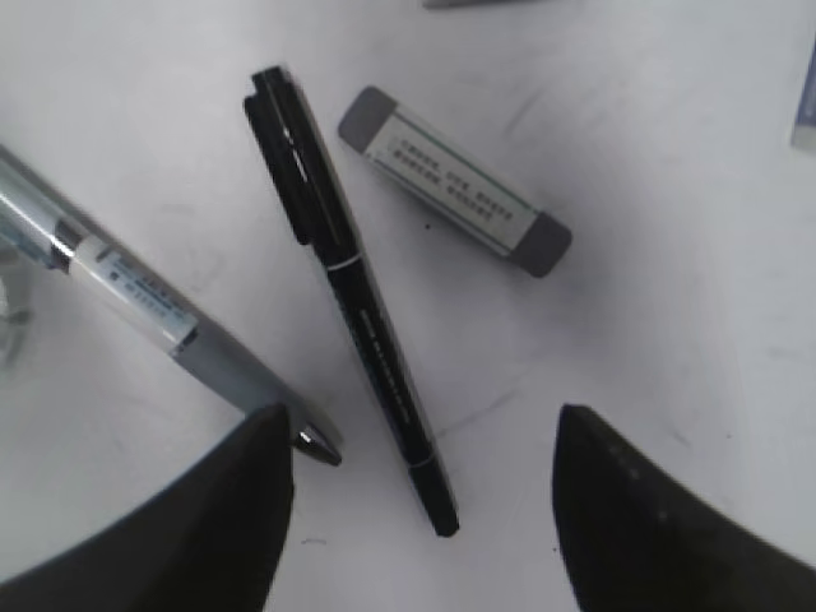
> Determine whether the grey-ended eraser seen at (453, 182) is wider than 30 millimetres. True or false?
False
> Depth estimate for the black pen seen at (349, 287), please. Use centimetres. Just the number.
16.2
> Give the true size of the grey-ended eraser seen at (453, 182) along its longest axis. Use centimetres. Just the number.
6.6
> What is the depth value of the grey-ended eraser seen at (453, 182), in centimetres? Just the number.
15.7
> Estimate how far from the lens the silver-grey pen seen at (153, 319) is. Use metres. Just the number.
0.164
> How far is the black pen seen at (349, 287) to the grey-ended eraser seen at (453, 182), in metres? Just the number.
0.037
